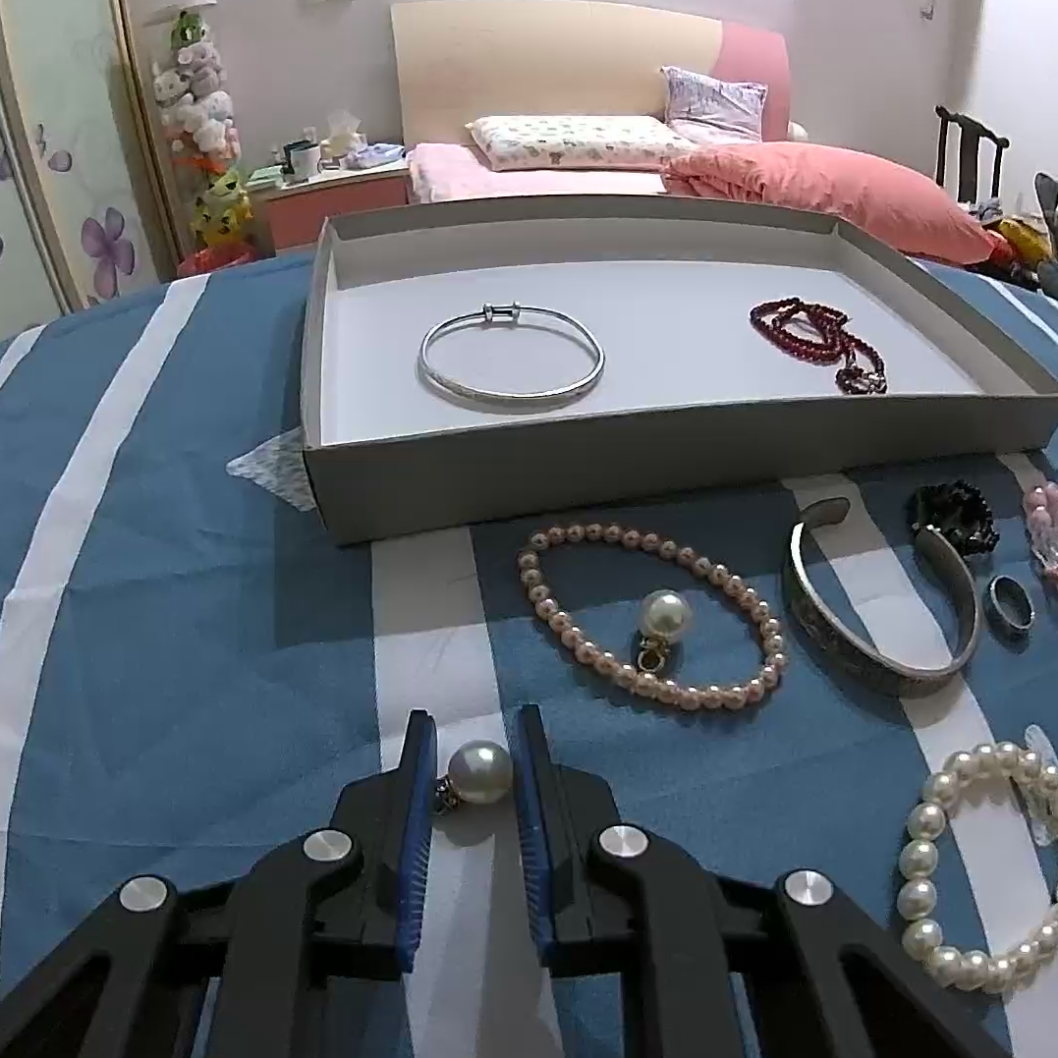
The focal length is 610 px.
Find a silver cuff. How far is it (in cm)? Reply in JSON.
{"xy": [883, 607], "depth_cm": 14.2}
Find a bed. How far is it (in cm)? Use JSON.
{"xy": [673, 163], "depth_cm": 121.0}
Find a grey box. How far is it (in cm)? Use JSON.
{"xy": [673, 449], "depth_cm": 15.4}
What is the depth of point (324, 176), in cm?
149.2
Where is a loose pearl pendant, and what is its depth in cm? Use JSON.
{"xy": [478, 772], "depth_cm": 11.5}
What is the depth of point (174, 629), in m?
0.148
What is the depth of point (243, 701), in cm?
13.4
